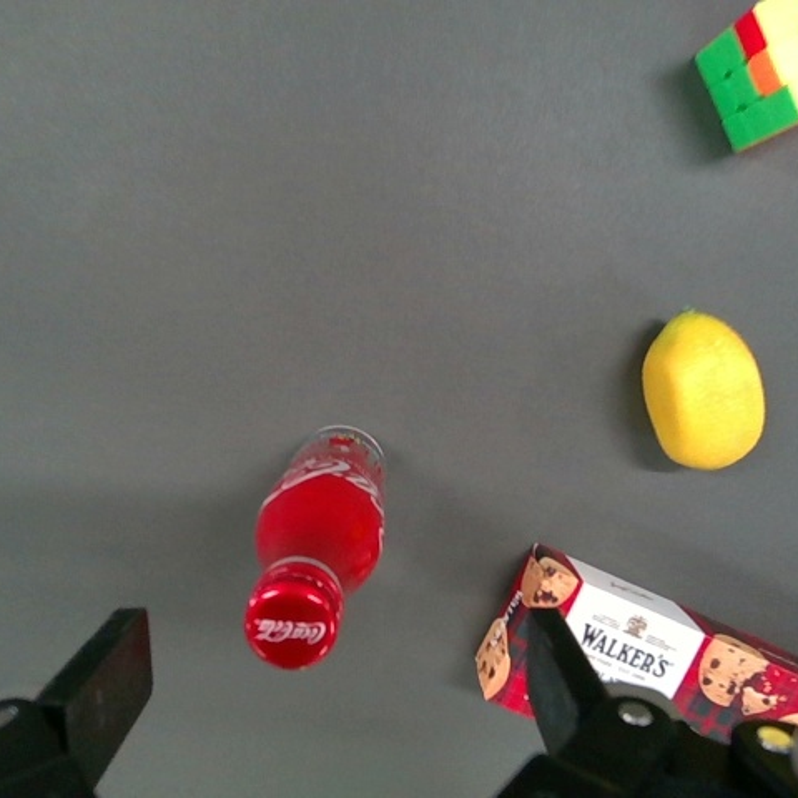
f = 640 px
Any idea which is longer in real life, the yellow lemon or the red cap @ (295, 602)?

yellow lemon

Toward the yellow lemon: does the red cap @ (295, 602) go closer to the camera or farther from the camera?

farther

In the frame, which way do you look from the small red coke bottle to find the yellow lemon: down or up?

up

If the small red coke bottle stays put, which way does the red cookie box @ (724, 677) go to reach it, right or left?

left

Which way in the image, up or down, should the robot move the yellow lemon to put it at the red cap @ (295, 602)?

down

Is the yellow lemon positioned on the right or on the left of the red cap @ (295, 602), as seen in the image?

right

Which vertical direction in the frame gets the yellow lemon over to the red cookie box @ (724, 677)?

down

